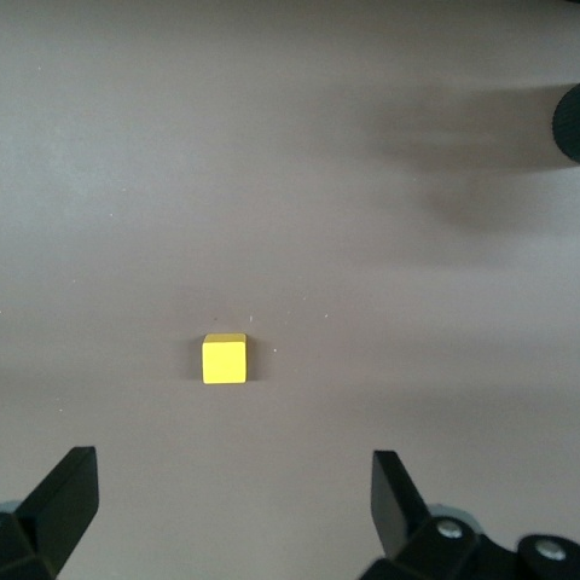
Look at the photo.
the block L/R: Left
fingertip plane to the block: 37.3 centimetres
